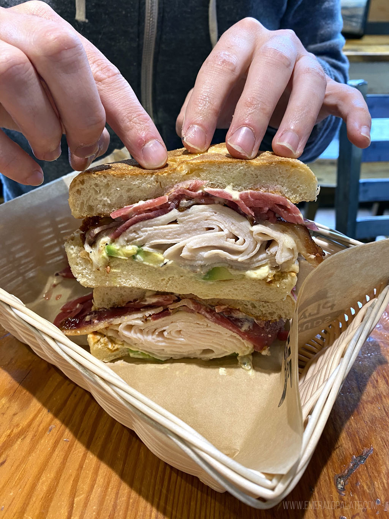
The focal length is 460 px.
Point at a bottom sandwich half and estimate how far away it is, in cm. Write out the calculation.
Position in the image: (173, 324)
Opposite edges: (54, 322), (282, 326)
Size in pixels = √((282 - 54)² + (326 - 322)²) = 228 px
True size ≈ 13.1 cm
Depth = focal length · true size / size in pixels = 460 · 13.1 / 228 = 26.4 cm
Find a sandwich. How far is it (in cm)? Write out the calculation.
Position in the image: (194, 225)
Opposite edges: (67, 240), (310, 223)
Size in pixels = √((310 - 67)² + (240 - 223)²) = 244 px
True size ≈ 12.4 cm
Depth = focal length · true size / size in pixels = 460 · 12.4 / 244 = 23.4 cm
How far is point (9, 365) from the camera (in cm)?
27.0
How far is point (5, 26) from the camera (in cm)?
20.0
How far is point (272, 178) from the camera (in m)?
0.226
